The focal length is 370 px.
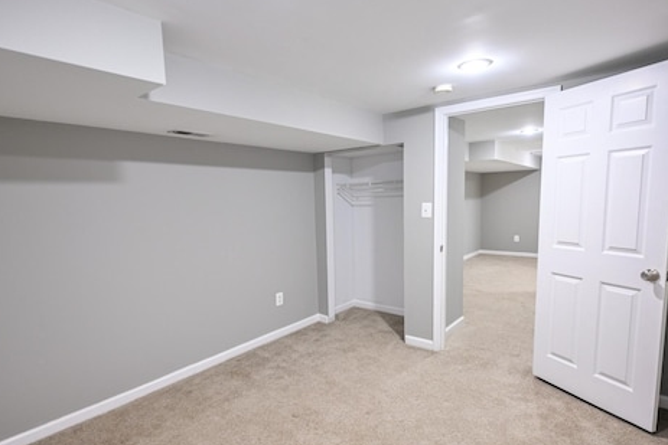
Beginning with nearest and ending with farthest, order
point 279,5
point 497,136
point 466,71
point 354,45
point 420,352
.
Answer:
point 279,5 < point 354,45 < point 466,71 < point 420,352 < point 497,136

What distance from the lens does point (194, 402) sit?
2.42 m

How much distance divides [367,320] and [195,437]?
233 cm

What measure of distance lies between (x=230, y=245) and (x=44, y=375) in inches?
59.5

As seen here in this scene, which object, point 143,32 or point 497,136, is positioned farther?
point 497,136

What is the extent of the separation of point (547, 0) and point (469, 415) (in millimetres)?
2212

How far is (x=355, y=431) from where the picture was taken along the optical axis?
2.10 m

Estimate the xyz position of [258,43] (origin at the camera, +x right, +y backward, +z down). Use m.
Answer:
(-0.37, -1.83, -0.87)

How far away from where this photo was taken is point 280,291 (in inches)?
142

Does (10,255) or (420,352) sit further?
(420,352)

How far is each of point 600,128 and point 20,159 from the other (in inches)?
131

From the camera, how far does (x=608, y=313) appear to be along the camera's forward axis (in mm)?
2224

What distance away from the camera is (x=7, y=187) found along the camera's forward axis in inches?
77.5

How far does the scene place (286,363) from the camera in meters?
3.00

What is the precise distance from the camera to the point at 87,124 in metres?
2.20

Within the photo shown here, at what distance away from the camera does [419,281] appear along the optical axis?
329cm

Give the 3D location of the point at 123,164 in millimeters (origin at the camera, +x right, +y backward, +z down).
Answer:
(-1429, -2456, -381)

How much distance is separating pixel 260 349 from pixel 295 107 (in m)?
2.14

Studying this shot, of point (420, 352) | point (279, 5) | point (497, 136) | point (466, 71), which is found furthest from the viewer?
point (497, 136)

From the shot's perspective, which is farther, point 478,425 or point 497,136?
point 497,136

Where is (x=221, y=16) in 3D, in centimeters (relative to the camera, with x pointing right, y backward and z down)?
(-48, -157, -86)

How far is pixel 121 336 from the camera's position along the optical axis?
243 cm

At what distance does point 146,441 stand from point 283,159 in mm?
2543
